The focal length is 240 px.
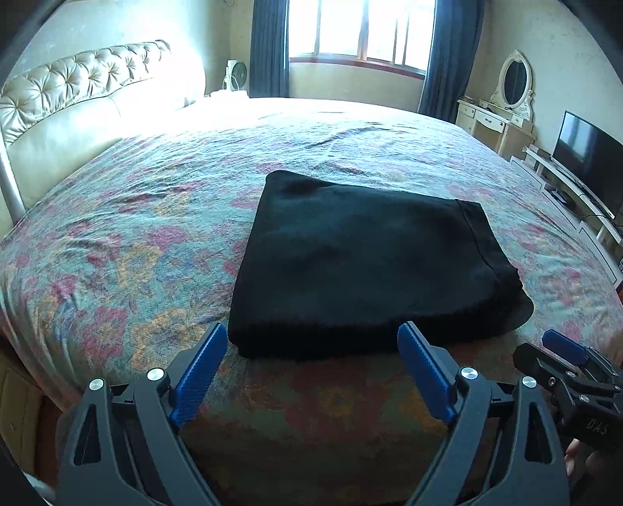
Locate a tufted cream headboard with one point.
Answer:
(78, 97)

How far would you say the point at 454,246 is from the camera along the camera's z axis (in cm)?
22.2

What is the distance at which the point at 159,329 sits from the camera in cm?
18.3

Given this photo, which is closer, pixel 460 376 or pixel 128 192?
pixel 460 376

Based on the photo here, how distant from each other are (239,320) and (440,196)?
0.424m

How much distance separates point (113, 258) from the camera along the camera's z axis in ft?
0.802

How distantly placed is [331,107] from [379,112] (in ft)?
0.862

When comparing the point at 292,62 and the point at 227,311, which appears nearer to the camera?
the point at 227,311

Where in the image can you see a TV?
(588, 155)

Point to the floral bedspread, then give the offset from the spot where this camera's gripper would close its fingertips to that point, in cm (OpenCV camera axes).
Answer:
(129, 233), offset (-27.6, -7.5, 15.2)

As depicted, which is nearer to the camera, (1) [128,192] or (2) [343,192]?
(2) [343,192]

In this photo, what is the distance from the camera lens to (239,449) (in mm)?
123

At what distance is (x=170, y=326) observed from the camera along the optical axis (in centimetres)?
18.7

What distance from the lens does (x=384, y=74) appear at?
225.5cm

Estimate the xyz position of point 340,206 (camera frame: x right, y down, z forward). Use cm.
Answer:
(3.2, -5.8, 25.5)

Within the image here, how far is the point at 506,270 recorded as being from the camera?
7.38 inches

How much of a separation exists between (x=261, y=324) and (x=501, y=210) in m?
0.543

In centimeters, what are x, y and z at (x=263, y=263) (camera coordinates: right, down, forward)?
(-4.0, 0.2, 19.6)

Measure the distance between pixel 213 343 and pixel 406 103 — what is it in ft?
11.226

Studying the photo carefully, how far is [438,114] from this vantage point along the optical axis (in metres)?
2.321
